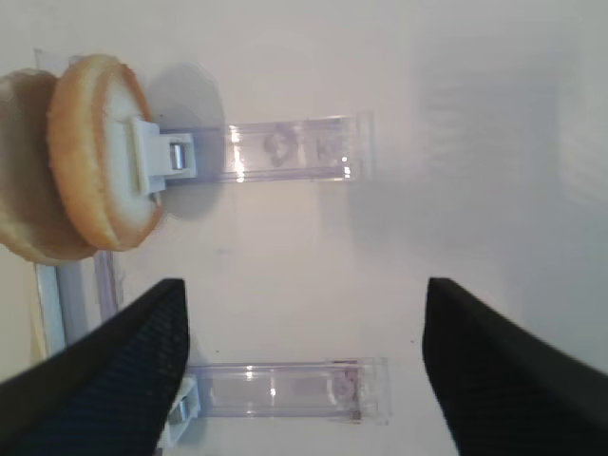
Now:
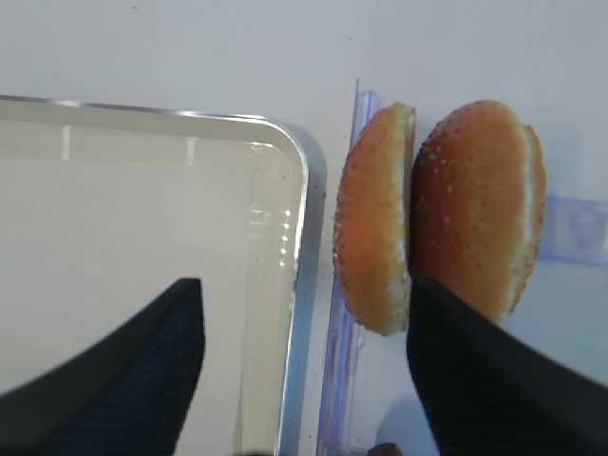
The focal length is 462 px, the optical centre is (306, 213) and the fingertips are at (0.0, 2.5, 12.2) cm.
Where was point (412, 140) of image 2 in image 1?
[39, 97]
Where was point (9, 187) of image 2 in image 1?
out of view
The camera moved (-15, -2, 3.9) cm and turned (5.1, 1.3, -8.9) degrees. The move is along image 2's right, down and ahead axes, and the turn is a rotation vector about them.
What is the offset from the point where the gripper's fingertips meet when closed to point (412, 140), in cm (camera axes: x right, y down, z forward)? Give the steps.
In image 1: (39, 97)
Lens distortion: small
Without the rotation = (39, 97) rotated by (-5.1, -1.3, 8.9) degrees = (49, 99)
Shift in x = 49 - 412 = -363 px
Pixels from centre = 49 - 306 = -257 px
Depth = (focal length * move right - pixels from centre * move ahead) / shift = (462 * (-15) - (-257) * 3.9) / (-363) = (-6930 - (-1002.3)) / (-363) = -5927.7 / (-363) = 16.3 cm
Right of the camera = (x - centre x) * depth / focal length = (412 - 306) * 16.3 / 462 = 3.7 cm
Down from the camera = (y - centre y) * depth / focal length = (140 - 213) * 16.3 / 462 = -2.6 cm
From the fingertips = (right, down, depth) - fingertips = (3.7, -2.6, 16.3) - (0.0, 2.5, 12.2) = (3.7, -5.1, 4.1) cm
Would closing now pinch that exact spot? no
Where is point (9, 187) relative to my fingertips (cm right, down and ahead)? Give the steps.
In image 1: out of view, so can't triangulate
Depth by eye ≈ 27.7 cm
Right of the camera ≈ -17.6 cm
Down from the camera ≈ -1.5 cm
From the fingertips = (right, down, depth) - fingertips = (-17.6, -1.5, 27.7) - (0.0, 2.5, 12.2) = (-17.6, -4.0, 15.5) cm
Would closing now pinch that exact spot? no
